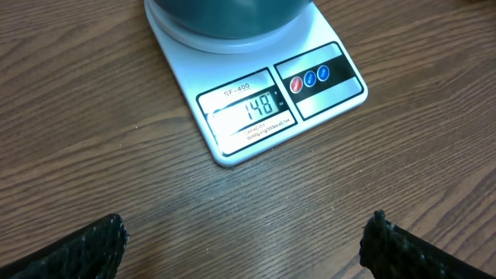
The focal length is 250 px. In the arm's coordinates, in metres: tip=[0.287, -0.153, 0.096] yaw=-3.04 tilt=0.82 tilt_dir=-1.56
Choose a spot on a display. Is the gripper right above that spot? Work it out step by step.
Display: pixel (243, 113)
Going straight down, the gripper lands at: (235, 231)
Gap right in the image: about 0.003 m
Gap up in the image: about 0.090 m
Image right, in the arm's axes = (cos(yaw), sin(yaw)) = (cos(-3.04), sin(-3.04)) = (-0.995, -0.101)
Image up, in the arm's axes = (-sin(yaw), cos(yaw)) = (0.101, -0.995)
Move = gap right * image right + gap up * image up = 0.003 * (-0.995, -0.101) + 0.090 * (0.101, -0.995) = (0.006, -0.090) m
Target = tip + move = (0.287, -0.153) + (0.006, -0.090) = (0.293, -0.243) m
Distance to move = sqrt(0.006^2 + (-0.090)^2) = 0.090 m
Lined up (within 0.02 m)? 0.090 >= 0.02, so no
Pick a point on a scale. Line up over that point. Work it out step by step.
Scale: pixel (269, 84)
Going straight down, the gripper lands at: (235, 231)
Gap right in the image: about 0.024 m
Gap up in the image: about 0.117 m
Image right, in the arm's axes = (cos(yaw), sin(yaw)) = (cos(-3.04), sin(-3.04)) = (-0.995, -0.101)
Image up, in the arm's axes = (-sin(yaw), cos(yaw)) = (0.101, -0.995)
Move = gap right * image right + gap up * image up = 0.024 * (-0.995, -0.101) + 0.117 * (0.101, -0.995) = (-0.012, -0.119) m
Target = tip + move = (0.287, -0.153) + (-0.012, -0.119) = (0.275, -0.272) m
Distance to move = sqrt((-0.012)^2 + (-0.119)^2) = 0.120 m
Lined up already (within 0.02 m)? 0.120 >= 0.02, so no
